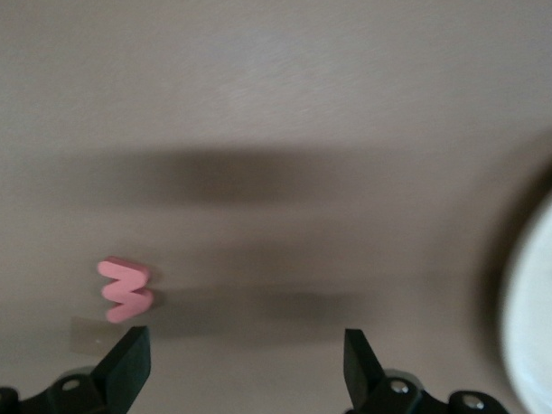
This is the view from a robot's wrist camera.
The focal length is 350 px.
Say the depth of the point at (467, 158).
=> The range from the camera to the point at (467, 158) is 18.2 centimeters.
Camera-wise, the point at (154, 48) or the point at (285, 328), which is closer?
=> Between the point at (154, 48) and the point at (285, 328), the one that comes first in depth is the point at (154, 48).
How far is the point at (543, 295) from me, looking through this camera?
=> From the viewpoint of this photo, the point at (543, 295) is 19.3 centimeters away.
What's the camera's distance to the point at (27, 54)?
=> Seen from the camera, the point at (27, 54) lies at a depth of 16.8 centimeters.
